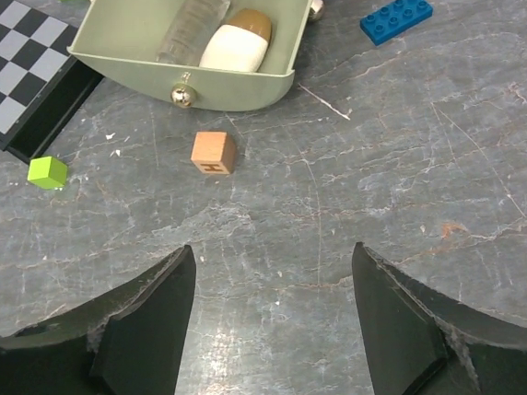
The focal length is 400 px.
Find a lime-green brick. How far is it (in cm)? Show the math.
Location: (47, 174)
Endpoints: (47, 156), (47, 188)
Apparent size = 188 - 156 = 32 px
Real size ≈ 3.2 cm
Distance from the camera = focal length * real size / apparent size = 400 * 3.2 / 32 = 40.0 cm
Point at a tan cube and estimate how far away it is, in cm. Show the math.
Location: (212, 157)
Endpoints: (193, 151), (235, 153)
Apparent size = sqrt((235 - 193)^2 + (153 - 151)^2) = 42 px
Real size ≈ 3.9 cm
Distance from the camera = focal length * real size / apparent size = 400 * 3.9 / 42 = 37.1 cm
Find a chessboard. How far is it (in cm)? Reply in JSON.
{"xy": [6, 80], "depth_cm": 44.0}
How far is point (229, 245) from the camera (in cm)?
35.6
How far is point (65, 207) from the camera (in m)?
0.410
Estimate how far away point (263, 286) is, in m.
0.336
